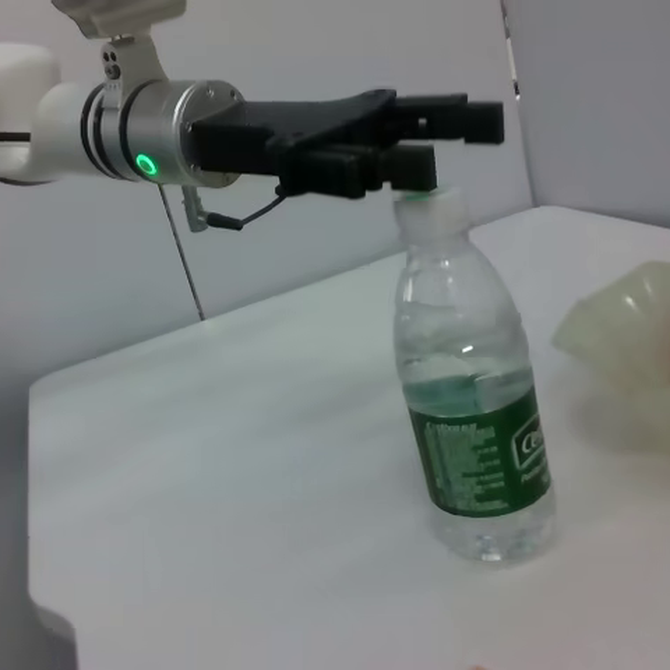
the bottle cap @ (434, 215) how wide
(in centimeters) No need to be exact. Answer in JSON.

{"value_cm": 2}

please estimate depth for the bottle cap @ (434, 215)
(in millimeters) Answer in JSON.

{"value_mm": 368}

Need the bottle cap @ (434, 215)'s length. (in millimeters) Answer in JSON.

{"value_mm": 30}

